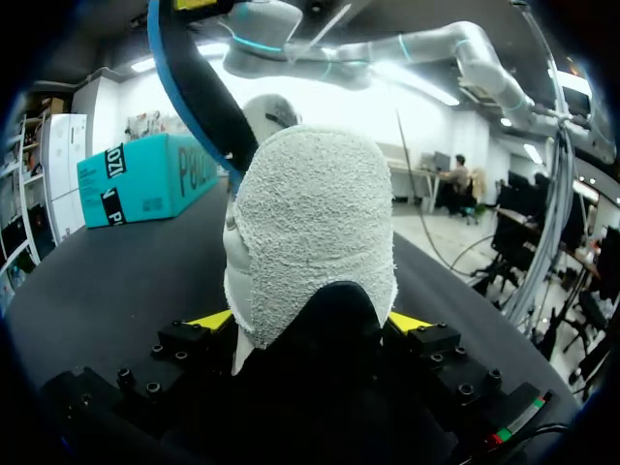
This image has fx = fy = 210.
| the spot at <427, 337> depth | 0.06 meters. |
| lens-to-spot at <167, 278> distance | 0.16 meters. |
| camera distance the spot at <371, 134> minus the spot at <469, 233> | 0.61 meters. |
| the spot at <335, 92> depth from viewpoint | 2.68 meters. |
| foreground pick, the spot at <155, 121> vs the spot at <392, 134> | The spot at <155, 121>. |
